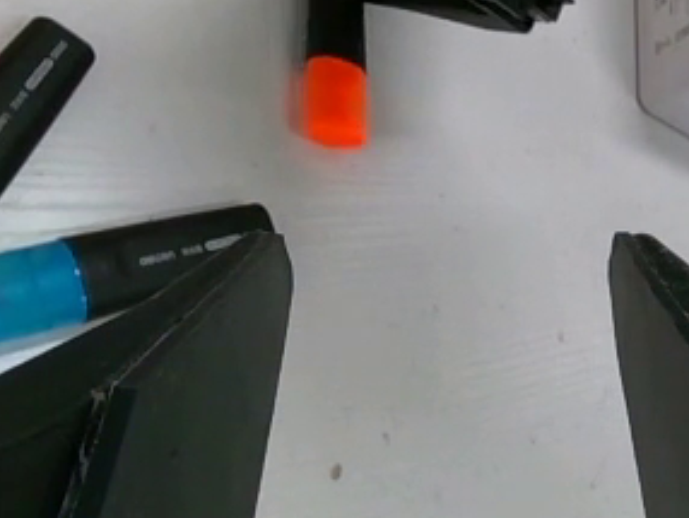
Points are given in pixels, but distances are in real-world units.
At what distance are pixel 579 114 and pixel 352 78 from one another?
0.156 meters

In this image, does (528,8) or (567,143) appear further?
(567,143)

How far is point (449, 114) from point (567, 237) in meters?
0.082

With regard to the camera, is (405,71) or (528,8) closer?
(528,8)

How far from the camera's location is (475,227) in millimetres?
411

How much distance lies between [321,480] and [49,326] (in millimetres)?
105

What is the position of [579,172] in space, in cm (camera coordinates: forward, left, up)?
(45.9, -11.7, 4.3)

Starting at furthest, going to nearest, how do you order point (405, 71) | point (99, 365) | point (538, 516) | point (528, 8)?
point (405, 71), point (538, 516), point (528, 8), point (99, 365)

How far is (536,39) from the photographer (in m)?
0.472

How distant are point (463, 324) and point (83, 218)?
155mm

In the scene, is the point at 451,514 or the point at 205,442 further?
the point at 451,514

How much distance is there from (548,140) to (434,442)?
0.546 feet

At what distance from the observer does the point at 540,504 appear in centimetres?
38.3

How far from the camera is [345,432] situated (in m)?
0.347

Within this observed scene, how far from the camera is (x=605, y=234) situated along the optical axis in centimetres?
45.5

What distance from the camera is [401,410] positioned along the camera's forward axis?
0.362 m

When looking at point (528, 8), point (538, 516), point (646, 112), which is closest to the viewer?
point (528, 8)

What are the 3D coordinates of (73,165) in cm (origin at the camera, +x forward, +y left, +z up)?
(32.5, 8.8, 3.2)

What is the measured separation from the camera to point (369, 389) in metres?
0.358

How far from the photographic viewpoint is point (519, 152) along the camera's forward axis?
1.442 feet

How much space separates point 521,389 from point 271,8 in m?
0.189

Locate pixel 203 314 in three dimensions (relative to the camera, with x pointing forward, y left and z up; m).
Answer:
(0.111, 0.015, -0.006)

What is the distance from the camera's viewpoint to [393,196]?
39.2 centimetres
